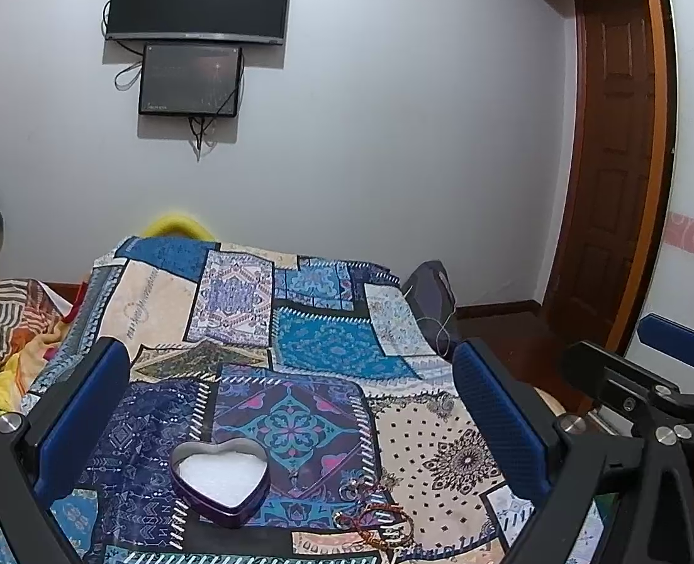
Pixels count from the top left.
The depth of the spot at [296, 26] is 132 cm.
The depth of the spot at [320, 207] is 166 cm.
The depth of the spot at [274, 179] is 155 cm.
The depth of the spot at [221, 164] is 146 cm.
The depth of the spot at [180, 192] is 145 cm.
The depth of the spot at [314, 312] is 86 cm.
The spot at [518, 62] sits 169 cm from the camera.
The Euclidean distance from the spot at [296, 26] to the spot at [320, 207] measures 79 cm.
